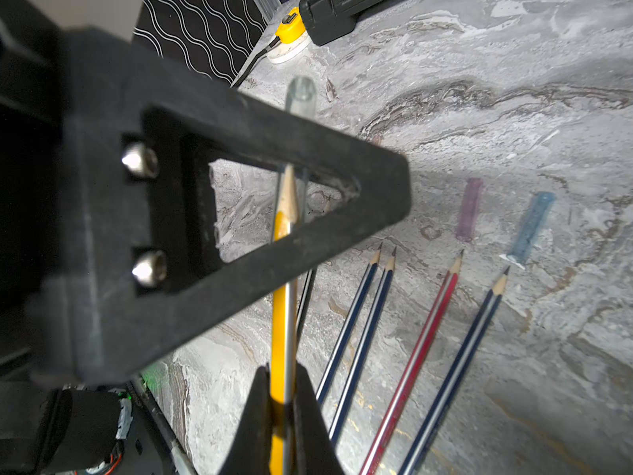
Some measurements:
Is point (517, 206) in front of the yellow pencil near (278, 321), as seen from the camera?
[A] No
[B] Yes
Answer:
A
